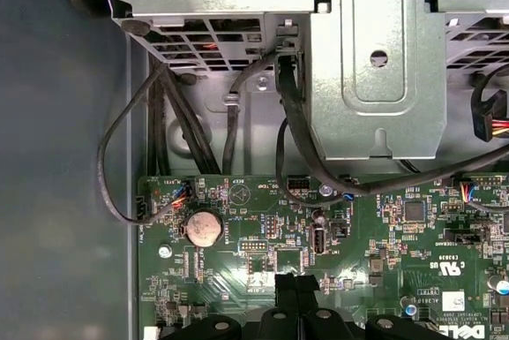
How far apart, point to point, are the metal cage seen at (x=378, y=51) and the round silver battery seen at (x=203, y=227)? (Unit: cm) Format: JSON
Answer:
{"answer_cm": 13.3}
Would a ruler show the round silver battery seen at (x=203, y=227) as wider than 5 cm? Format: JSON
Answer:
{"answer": false}
